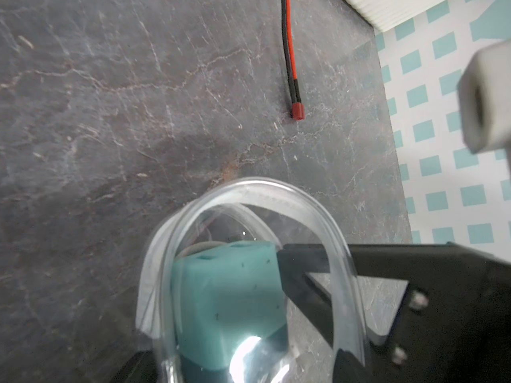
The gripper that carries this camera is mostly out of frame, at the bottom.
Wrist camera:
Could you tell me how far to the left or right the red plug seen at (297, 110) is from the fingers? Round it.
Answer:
right by 2 inches
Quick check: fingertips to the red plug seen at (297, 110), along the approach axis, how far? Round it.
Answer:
6 inches
